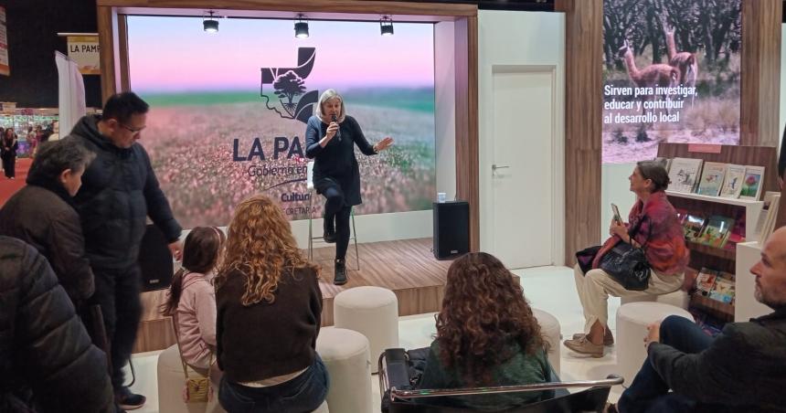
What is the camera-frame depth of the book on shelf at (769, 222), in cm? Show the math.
Opposite edges: (776, 193), (762, 244)
Actual span parallel to the image plane ≈ 28.9 cm
Span in pixels = √((776 − 762)² + (244 − 193)²) = 53 px
Focal length ≈ 670 px
Distance = focal length × actual span / span in pixels = 670 × 28.9 / 53 = 365.3 cm
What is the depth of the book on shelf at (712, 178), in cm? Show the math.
Opposite edges: (716, 162), (707, 195)
Actual span parallel to the image plane ≈ 22.7 cm
Span in pixels = √((716 − 707)² + (195 − 162)²) = 34 px
Distance = focal length × actual span / span in pixels = 670 × 22.7 / 34 = 447.3 cm
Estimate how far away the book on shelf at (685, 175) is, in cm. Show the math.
Opposite edges: (685, 158), (685, 192)
Actual span parallel to the image plane ≈ 23.8 cm
Span in pixels = 192 − 158 = 34 px
Distance = focal length × actual span / span in pixels = 670 × 23.8 / 34 = 469.0 cm
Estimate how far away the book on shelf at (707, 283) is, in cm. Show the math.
Opposite edges: (709, 269), (701, 295)
Actual span parallel to the image plane ≈ 17.6 cm
Span in pixels = √((709 − 701)² + (295 − 269)²) = 27 px
Distance = focal length × actual span / span in pixels = 670 × 17.6 / 27 = 436.7 cm
